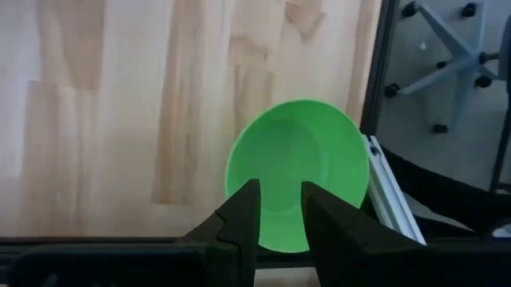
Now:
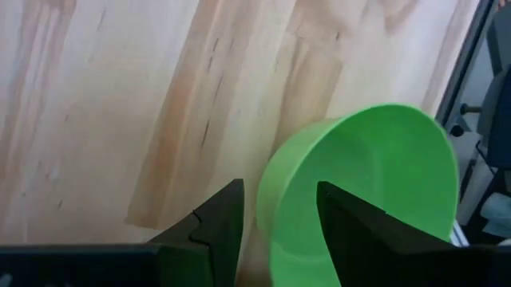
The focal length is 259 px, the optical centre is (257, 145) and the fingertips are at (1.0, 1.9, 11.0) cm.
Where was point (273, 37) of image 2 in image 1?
[218, 71]
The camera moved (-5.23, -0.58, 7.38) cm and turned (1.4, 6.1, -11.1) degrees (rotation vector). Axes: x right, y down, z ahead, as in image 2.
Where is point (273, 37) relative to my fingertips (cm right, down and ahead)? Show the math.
Match in image 1: (218, 71)
Lens distortion: small
With the camera's turn undone = (218, 71) rotated by (-1.4, -6.1, 11.1) degrees = (205, 68)
Shift in x = 205 - 273 = -68 px
Pixels from centre = 205 - 257 = -52 px
Depth = (focal length × move right - pixels from centre × move ahead) / shift = (259 × (-5.23) - (-52) × 7.38) / (-68) = (-1354.57 - (-383.76)) / (-68) = -970.81 / (-68) = 14.3 cm
Right of the camera = (x - centre x) × depth / focal length = (273 - 257) × 14.3 / 259 = 0.9 cm
Down from the camera = (y - centre y) × depth / focal length = (37 - 145) × 14.3 / 259 = -6.0 cm
Offset = (right, down, depth) - fingertips = (0.9, -6.0, 14.3) - (1.0, 1.9, 11.0) = (-0.1, -7.9, 3.3) cm
Between the fingers? no
